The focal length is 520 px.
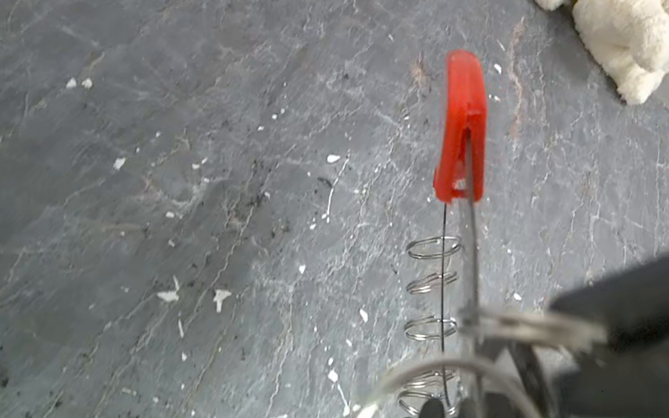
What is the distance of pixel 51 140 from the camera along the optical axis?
1.071 feet

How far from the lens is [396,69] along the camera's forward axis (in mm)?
433

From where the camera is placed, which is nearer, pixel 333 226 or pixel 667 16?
pixel 333 226

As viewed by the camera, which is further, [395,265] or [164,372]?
[395,265]

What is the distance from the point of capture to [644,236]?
0.444m

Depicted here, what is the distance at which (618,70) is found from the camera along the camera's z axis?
0.517 metres

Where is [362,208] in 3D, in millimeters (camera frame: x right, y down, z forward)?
(22, -2, 365)

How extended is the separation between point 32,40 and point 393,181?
0.227 m

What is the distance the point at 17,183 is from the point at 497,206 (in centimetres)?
29.7

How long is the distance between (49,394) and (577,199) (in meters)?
0.379

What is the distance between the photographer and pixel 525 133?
45.1 cm

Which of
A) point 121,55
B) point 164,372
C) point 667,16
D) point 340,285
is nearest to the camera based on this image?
point 164,372

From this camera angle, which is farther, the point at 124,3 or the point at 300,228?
the point at 124,3

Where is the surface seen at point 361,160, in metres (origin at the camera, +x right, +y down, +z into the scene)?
(0.022, -0.034, 0.382)

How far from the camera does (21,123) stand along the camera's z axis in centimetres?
32.5

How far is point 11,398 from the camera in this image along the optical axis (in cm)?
27.6

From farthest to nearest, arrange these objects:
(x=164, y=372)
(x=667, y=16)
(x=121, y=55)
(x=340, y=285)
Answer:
1. (x=667, y=16)
2. (x=121, y=55)
3. (x=340, y=285)
4. (x=164, y=372)

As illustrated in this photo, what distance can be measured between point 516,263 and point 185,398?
0.230 metres

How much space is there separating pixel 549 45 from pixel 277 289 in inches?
15.38

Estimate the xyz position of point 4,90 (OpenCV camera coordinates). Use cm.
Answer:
(-16.9, -6.3, 33.0)

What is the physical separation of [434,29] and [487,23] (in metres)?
0.071

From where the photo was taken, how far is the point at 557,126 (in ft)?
1.553

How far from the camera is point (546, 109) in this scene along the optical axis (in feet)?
1.563
